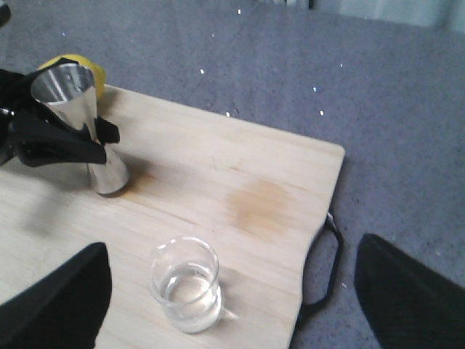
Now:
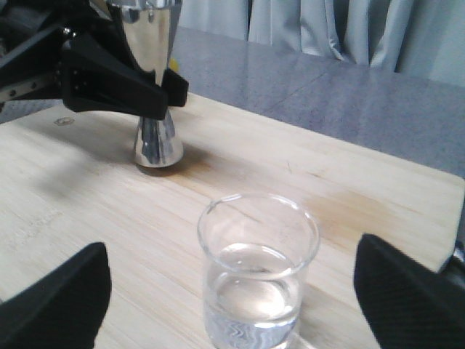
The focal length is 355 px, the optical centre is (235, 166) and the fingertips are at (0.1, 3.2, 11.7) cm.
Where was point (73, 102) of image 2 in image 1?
[29, 162]
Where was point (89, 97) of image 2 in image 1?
[41, 156]
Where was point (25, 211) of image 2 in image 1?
[23, 253]
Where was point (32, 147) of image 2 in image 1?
[5, 188]
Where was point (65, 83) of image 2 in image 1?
[18, 152]
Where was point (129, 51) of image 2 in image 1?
[62, 122]
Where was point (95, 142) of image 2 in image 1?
[55, 170]
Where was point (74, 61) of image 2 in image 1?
[20, 137]
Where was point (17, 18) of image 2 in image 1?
out of view
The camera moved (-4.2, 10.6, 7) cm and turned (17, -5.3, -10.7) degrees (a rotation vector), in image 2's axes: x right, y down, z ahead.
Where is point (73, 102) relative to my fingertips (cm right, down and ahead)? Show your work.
In image 1: (29, 162)
Lens distortion: small
With the camera's turn undone = (29, 162) rotated by (-17, 5.3, 10.7) degrees = (61, 232)
Shift in y = 232 - 102 = 130 px
Pixels from centre = 232 - 166 = 66 px
Depth = (focal length * move down - pixels from centre * move ahead) / shift = (355 * 10.6 - 66 * 7) / 130 = (3763 - 462) / 130 = 3301 / 130 = 25.4 cm
Right of the camera = (x - centre x) * depth / focal length = (73 - 235) * 25.4 / 355 = -11.6 cm
Down from the camera = (y - centre y) * depth / focal length = (102 - 166) * 25.4 / 355 = -4.6 cm
From the fingertips = (right, down, depth) - fingertips = (-11.6, -4.6, 25.4) - (0.1, 3.2, 11.7) = (-11.7, -7.8, 13.7) cm
Between the fingers? no
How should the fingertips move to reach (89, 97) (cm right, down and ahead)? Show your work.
In image 1: (41, 156)
Lens distortion: small
With the camera's turn undone = (41, 156) rotated by (-17, 5.3, 10.7) degrees = (73, 228)
Shift in y = 228 - 97 = 131 px
Pixels from centre = 228 - 166 = 62 px
Depth = (focal length * move down - pixels from centre * move ahead) / shift = (355 * 10.6 - 62 * 7) / 131 = (3763 - 434) / 131 = 3329 / 131 = 25.4 cm
Right of the camera ~ -10.3 cm
Down from the camera ~ -4.9 cm
From the fingertips = (right, down, depth) - fingertips = (-10.3, -4.9, 25.4) - (0.1, 3.2, 11.7) = (-10.4, -8.1, 13.7) cm
Between the fingers? no
